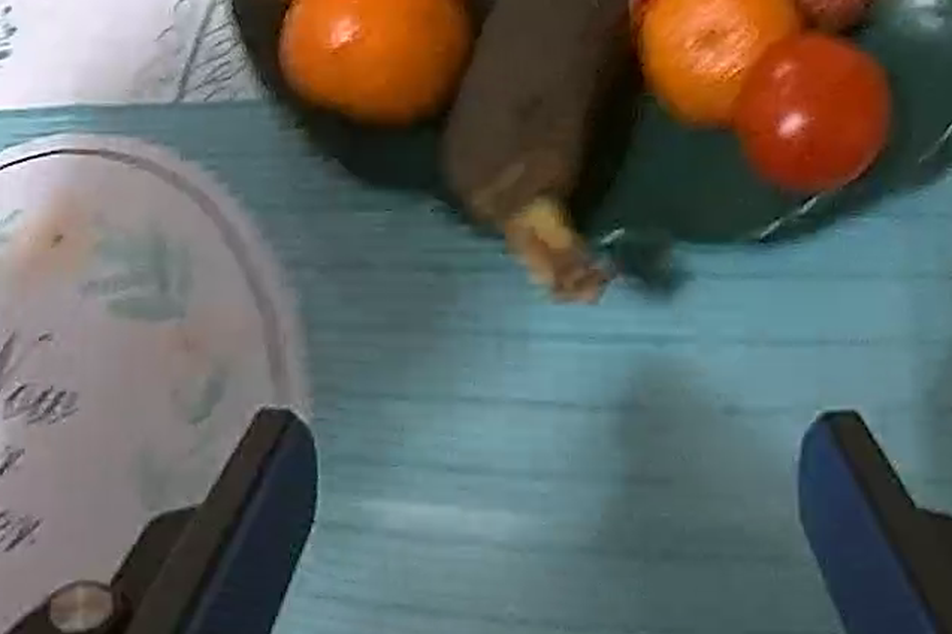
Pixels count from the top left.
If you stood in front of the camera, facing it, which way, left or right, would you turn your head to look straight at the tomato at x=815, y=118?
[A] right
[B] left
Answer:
[B] left
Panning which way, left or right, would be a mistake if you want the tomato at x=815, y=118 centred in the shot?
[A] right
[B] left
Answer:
[B] left
